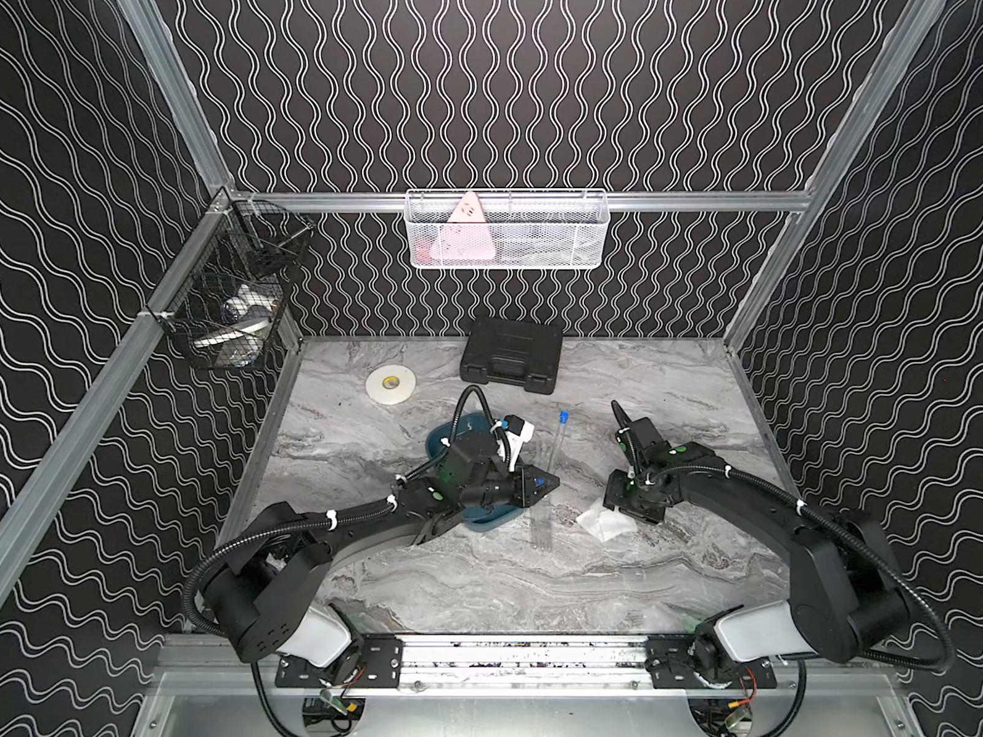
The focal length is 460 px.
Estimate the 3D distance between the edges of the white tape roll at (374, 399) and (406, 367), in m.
0.115
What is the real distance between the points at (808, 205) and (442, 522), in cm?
96.0
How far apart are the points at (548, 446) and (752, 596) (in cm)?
46.5
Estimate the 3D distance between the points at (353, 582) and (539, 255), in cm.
71.7
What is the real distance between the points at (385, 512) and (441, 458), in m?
0.127
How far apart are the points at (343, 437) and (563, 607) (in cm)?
58.9
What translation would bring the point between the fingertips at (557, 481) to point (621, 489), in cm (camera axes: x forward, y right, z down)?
1.4, 11.4, 1.6
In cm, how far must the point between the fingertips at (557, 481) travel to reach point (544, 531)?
15.6
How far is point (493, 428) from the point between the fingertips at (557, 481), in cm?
15.7
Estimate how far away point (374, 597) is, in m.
0.826
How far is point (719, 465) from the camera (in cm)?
61.0
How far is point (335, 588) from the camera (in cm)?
83.9
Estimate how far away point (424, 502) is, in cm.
62.8
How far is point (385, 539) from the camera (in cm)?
56.4
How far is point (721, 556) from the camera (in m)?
0.873
